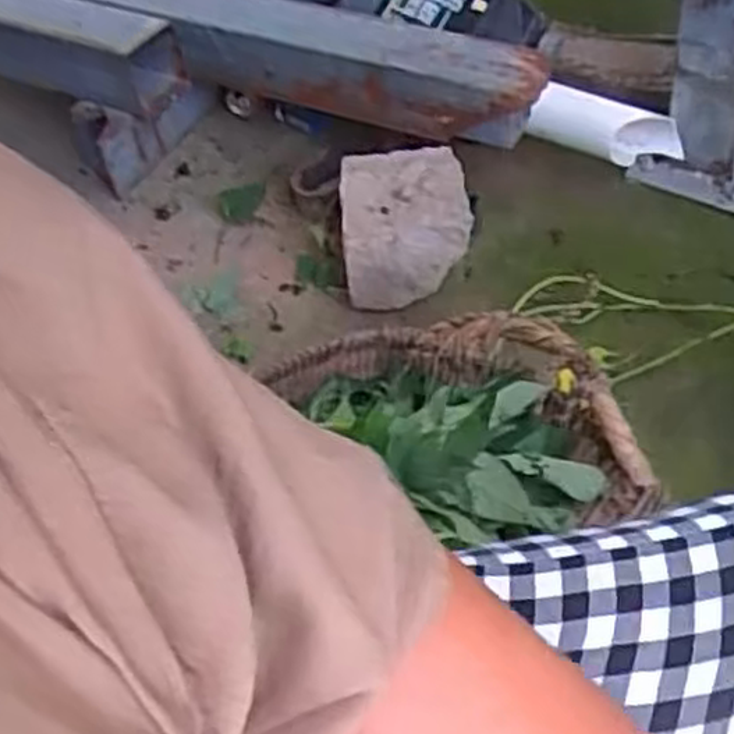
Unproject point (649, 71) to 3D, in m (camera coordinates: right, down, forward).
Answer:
(0.475, -0.497, 1.604)

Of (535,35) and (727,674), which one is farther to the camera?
(535,35)

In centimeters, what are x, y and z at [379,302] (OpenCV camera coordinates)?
(1.7, -8.6, 131.3)

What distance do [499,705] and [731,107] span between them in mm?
1232

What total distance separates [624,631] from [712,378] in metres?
0.813

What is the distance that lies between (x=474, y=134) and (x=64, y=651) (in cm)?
125.6

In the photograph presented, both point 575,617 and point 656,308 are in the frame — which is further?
point 656,308

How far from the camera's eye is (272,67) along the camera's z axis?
1559 millimetres

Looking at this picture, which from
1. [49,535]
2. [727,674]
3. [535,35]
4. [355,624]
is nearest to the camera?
[49,535]

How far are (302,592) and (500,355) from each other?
2.534 ft

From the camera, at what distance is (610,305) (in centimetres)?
126.7

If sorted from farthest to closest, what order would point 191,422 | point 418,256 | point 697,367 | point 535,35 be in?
point 535,35, point 418,256, point 697,367, point 191,422

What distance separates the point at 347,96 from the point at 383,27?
0.124m

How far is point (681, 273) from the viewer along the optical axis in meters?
1.269

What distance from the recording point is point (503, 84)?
1330 mm

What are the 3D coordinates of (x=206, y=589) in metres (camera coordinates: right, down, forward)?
(-0.037, 0.052, 0.236)

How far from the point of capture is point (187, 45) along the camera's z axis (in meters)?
1.616

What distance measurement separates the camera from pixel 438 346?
3.440 ft

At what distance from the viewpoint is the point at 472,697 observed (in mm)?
332

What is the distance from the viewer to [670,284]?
128.3cm

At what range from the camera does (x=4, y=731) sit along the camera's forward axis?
20.9cm

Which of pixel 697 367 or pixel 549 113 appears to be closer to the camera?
pixel 697 367

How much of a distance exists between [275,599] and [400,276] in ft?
3.353
